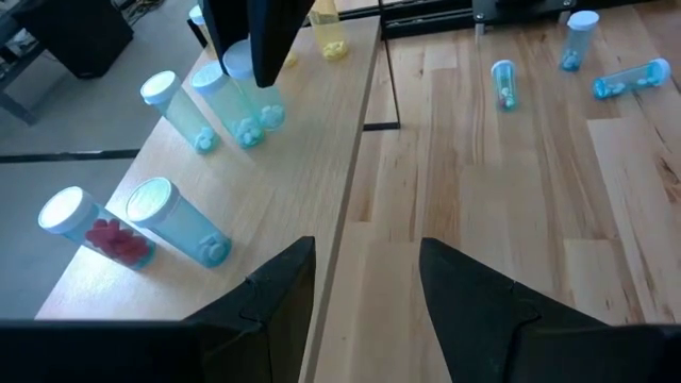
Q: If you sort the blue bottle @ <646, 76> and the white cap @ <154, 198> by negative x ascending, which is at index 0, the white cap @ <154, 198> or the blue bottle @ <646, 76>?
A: the blue bottle
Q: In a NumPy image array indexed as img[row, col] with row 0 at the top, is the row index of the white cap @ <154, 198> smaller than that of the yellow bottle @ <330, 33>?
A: no
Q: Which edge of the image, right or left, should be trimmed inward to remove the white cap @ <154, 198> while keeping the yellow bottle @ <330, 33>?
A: left
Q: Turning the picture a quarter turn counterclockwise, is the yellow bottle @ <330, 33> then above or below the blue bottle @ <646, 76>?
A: below
